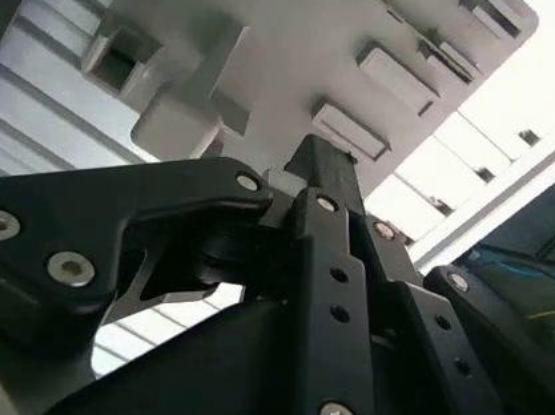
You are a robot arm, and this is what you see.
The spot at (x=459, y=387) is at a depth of 3.2 inches.
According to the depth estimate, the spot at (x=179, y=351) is 3.0 inches from the camera.
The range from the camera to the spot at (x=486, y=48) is 12.7 inches.
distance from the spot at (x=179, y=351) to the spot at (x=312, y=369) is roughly 0.7 inches
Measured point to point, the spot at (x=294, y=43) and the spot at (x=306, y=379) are 11.3 inches apart.
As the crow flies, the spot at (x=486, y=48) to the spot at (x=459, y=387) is 11.4 inches.
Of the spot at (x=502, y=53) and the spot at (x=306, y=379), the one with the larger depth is the spot at (x=502, y=53).
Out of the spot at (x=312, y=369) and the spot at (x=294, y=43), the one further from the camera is the spot at (x=294, y=43).
